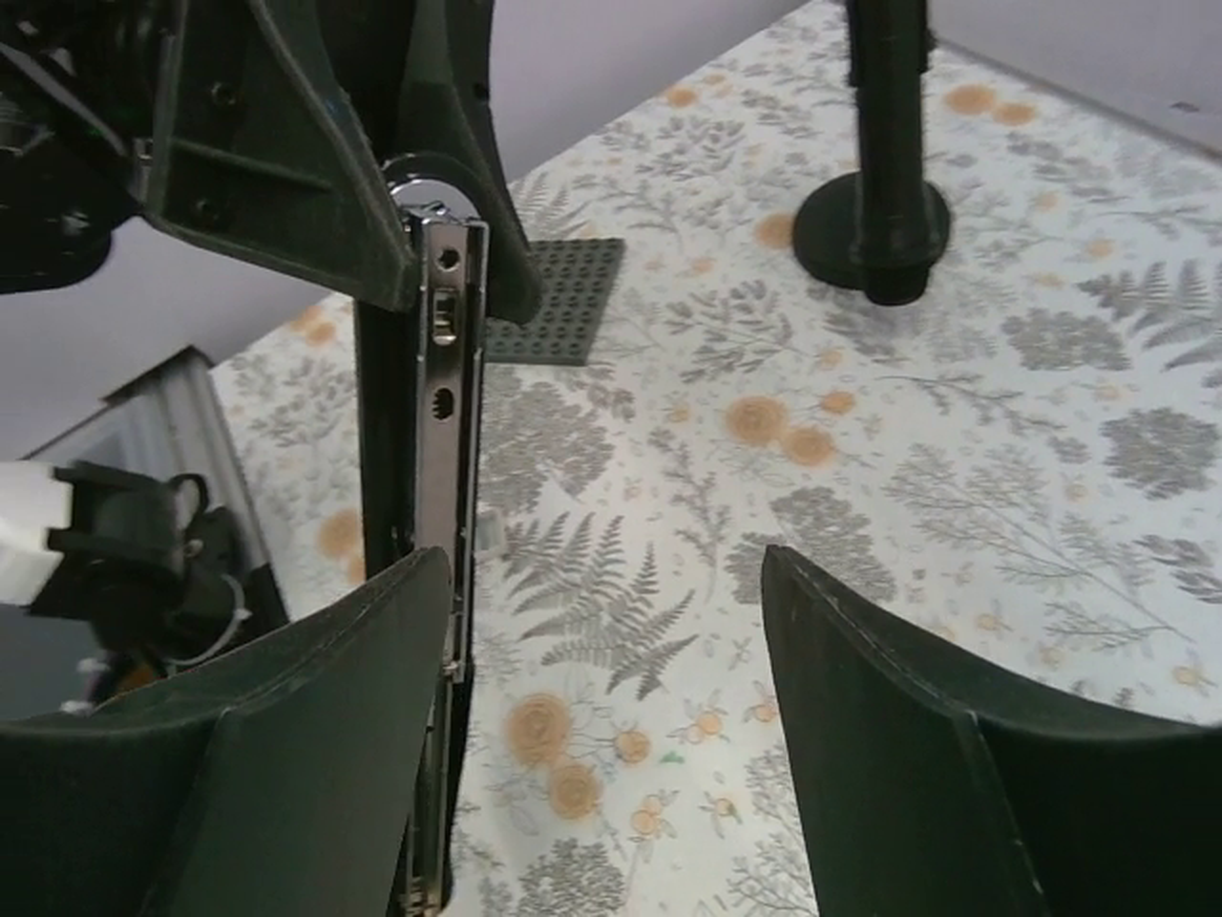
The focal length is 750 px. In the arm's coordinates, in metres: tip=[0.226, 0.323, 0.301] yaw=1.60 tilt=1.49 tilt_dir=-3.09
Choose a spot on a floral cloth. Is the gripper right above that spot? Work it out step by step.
Floral cloth: at (990, 453)
Going straight down, the gripper lands at: (761, 820)
Gap right in the image ~ 0.158 m
Gap up in the image ~ 0.192 m
Image right, in the arm's axes = (cos(yaw), sin(yaw)) = (cos(1.60), sin(1.60)) = (-0.029, 1.000)
Image up, in the arm's axes = (-sin(yaw), cos(yaw)) = (-1.000, -0.029)
Move = gap right * image right + gap up * image up = 0.158 * (-0.029, 1.000) + 0.192 * (-1.000, -0.029) = (-0.197, 0.152) m
Goal = tip + move = (0.226, 0.323) + (-0.197, 0.152) = (0.029, 0.475) m
Length of the move = sqrt((-0.197)**2 + 0.152**2) = 0.249 m
Lined up (within 0.02 m)? 0.249 >= 0.02, so no
